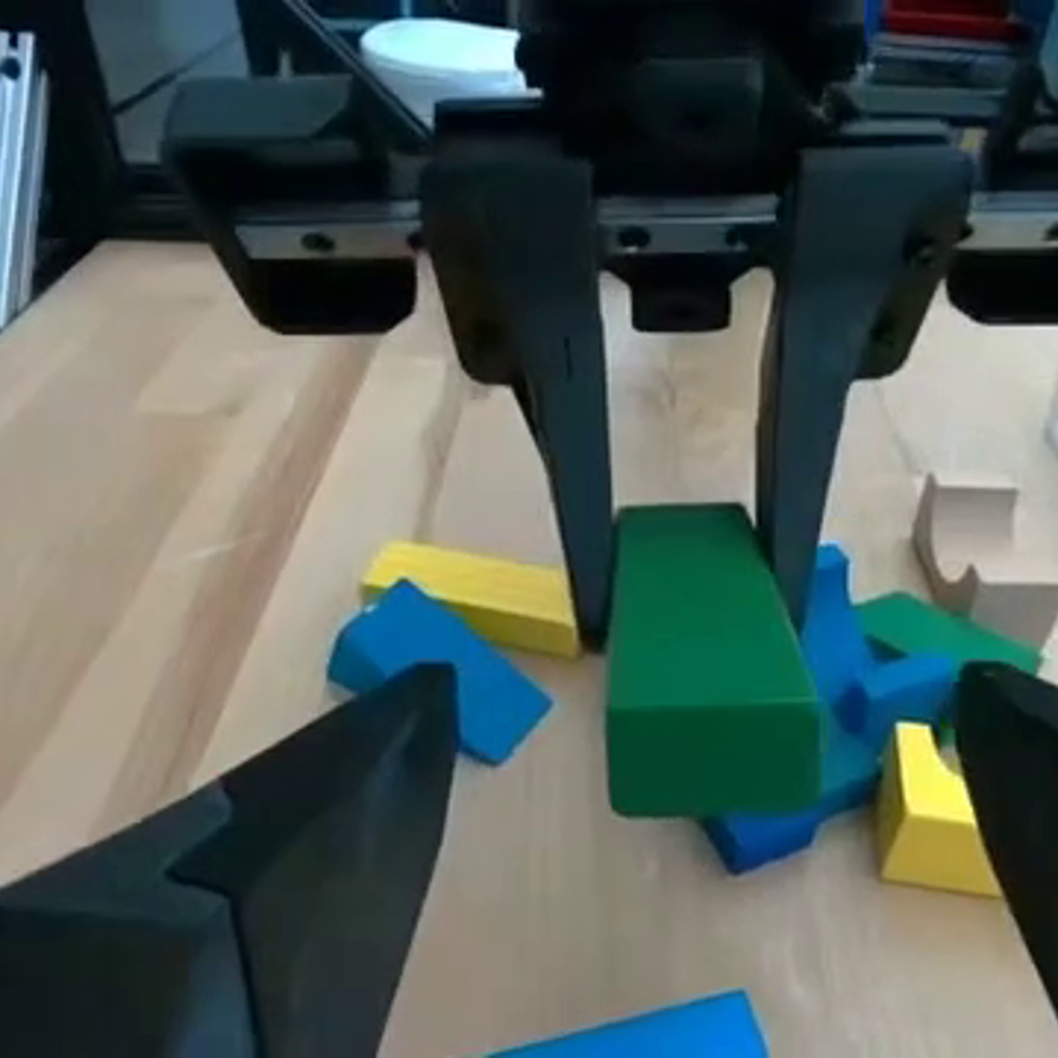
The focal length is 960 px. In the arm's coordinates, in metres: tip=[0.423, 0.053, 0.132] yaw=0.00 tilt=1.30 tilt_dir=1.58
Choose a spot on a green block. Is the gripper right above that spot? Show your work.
Green block: pixel (712, 703)
Spot straight below the gripper: (713, 698)
Offset right in the image ≈ -0.001 m
Offset up in the image ≈ -0.002 m
Image right, in the arm's axes = (cos(yaw), sin(yaw)) = (cos(0.00), sin(0.00)) = (1.000, 0.000)
Image up, in the arm's axes = (-sin(yaw), cos(yaw)) = (0.000, 1.000)
Move = offset right × image right + offset up × image up = -0.001 × (1.000, 0.000) + (-0.002) × (0.000, 1.000) = (-0.001, -0.002) m
Target = tip + move = (0.423, 0.053) + (-0.001, -0.002) = (0.422, 0.051) m
Length of the move = √((-0.001)² + (-0.002)²) = 0.002 m
Lined up (within 0.02 m)? 0.002 < 0.02, so yes
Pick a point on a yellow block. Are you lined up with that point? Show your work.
Yellow block: pixel (936, 856)
Spot straight below the gripper: (713, 698)
Offset right in the image ≈ 0.064 m
Offset up in the image ≈ 0.066 m (measured parallel to the ground, though from here the point appears below the landing spot)
Image right, in the arm's axes = (cos(yaw), sin(yaw)) = (cos(0.00), sin(0.00)) = (1.000, 0.000)
Image up, in the arm's axes = (-sin(yaw), cos(yaw)) = (0.000, 1.000)
Move = offset right × image right + offset up × image up = 0.064 × (1.000, 0.000) + 0.066 × (0.000, 1.000) = (0.064, 0.066) m
Target = tip + move = (0.423, 0.053) + (0.064, 0.066) = (0.487, 0.119) m
Length of the move = √(0.064² + 0.066²) = 0.092 m
Lined up (within 0.02 m)? 0.092 ≥ 0.02, so no
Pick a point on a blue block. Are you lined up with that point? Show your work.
Blue block: pixel (407, 633)
Spot straight below the gripper: (713, 698)
Offset right in the image ≈ -0.076 m
Offset up in the image ≈ 0.131 m
Image right, in the arm's axes = (cos(yaw), sin(yaw)) = (cos(0.00), sin(0.00)) = (1.000, 0.000)
Image up, in the arm's axes = (-sin(yaw), cos(yaw)) = (0.000, 1.000)
Move = offset right × image right + offset up × image up = -0.076 × (1.000, 0.000) + 0.131 × (0.000, 1.000) = (-0.076, 0.131) m
Target = tip + move = (0.423, 0.053) + (-0.076, 0.131) = (0.347, 0.184) m
Length of the move = √((-0.076)² + 0.131²) = 0.151 m
Lined up (within 0.02 m)? 0.151 ≥ 0.02, so no
